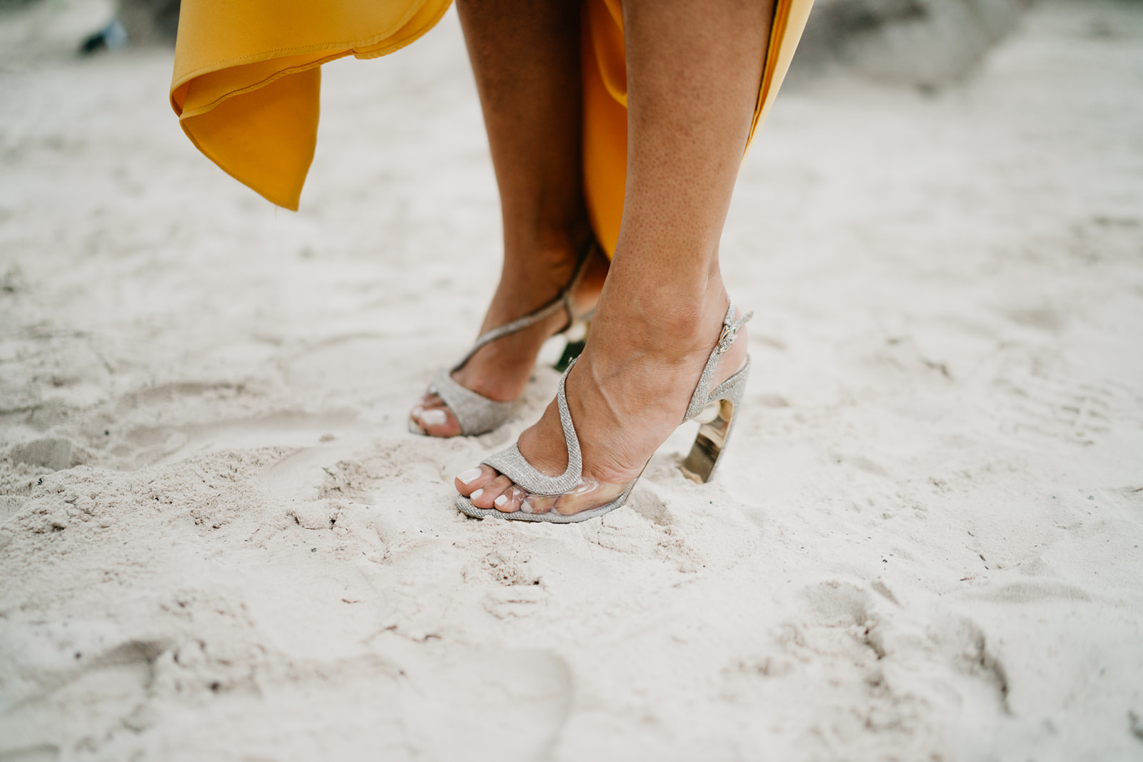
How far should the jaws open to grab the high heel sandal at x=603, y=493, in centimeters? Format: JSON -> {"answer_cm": 8.4}
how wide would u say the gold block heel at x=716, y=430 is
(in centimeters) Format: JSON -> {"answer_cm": 2.1}
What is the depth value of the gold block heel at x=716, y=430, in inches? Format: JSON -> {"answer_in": 20.0}
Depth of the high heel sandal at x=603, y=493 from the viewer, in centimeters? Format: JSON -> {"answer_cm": 47.0}
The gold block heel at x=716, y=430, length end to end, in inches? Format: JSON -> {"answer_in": 3.5}
